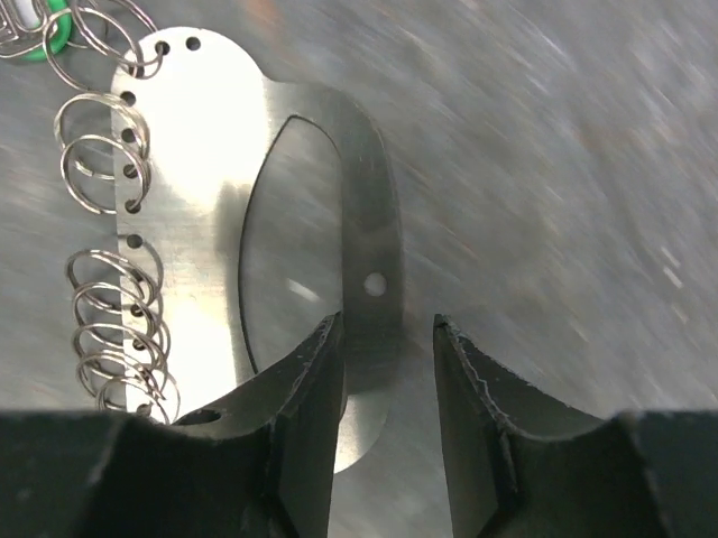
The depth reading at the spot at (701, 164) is 16.4 centimeters.
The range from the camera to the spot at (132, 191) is 14.4 centimeters.
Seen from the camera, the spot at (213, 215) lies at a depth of 14.7 centimeters.
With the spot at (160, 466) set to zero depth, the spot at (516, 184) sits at 11.7 centimeters.
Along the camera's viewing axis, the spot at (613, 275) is 16.3 centimeters out.
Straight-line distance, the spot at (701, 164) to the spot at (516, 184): 7.2 centimeters.
